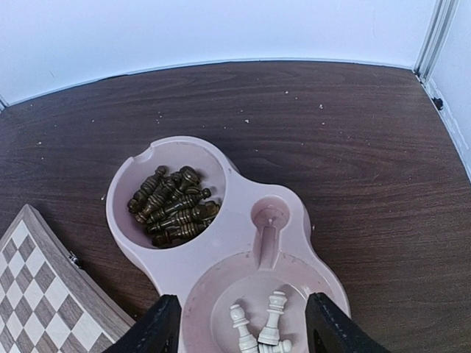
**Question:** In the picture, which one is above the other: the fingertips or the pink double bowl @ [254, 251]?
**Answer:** The pink double bowl @ [254, 251].

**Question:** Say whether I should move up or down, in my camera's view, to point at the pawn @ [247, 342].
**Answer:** down

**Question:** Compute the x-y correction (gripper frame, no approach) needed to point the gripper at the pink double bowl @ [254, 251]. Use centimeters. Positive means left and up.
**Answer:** [-1.1, -5.1]

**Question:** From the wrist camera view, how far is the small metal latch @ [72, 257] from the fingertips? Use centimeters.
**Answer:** 25.4

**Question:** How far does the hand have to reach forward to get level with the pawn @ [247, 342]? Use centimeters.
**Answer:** 4.4

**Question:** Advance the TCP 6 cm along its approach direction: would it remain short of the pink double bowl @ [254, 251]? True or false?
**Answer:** True.

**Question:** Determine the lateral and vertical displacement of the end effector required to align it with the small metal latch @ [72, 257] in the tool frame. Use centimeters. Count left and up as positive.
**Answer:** [20.1, -10.1]

